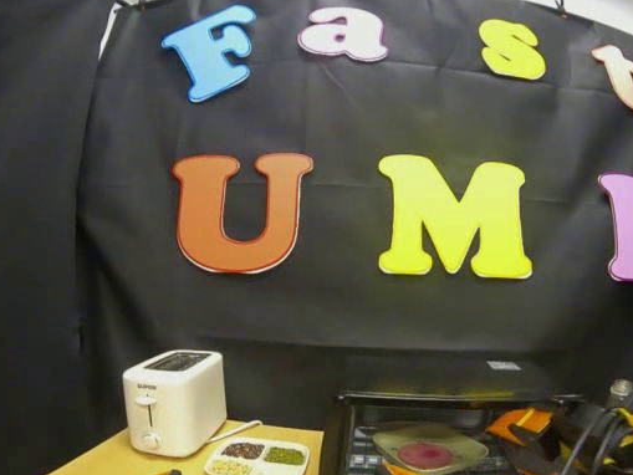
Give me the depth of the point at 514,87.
0.853m

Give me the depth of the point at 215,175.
0.872m

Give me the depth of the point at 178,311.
0.823m

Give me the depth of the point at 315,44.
0.924m

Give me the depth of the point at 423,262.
0.808m

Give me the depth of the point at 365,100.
0.901m

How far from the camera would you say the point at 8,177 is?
0.627m

